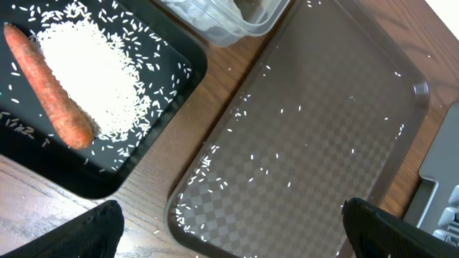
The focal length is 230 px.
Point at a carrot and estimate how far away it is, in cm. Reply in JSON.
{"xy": [70, 124], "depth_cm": 21.9}
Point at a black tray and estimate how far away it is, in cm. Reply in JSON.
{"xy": [333, 70], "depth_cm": 34.3}
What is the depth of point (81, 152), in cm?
24.4
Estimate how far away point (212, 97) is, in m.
0.290
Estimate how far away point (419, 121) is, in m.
0.397
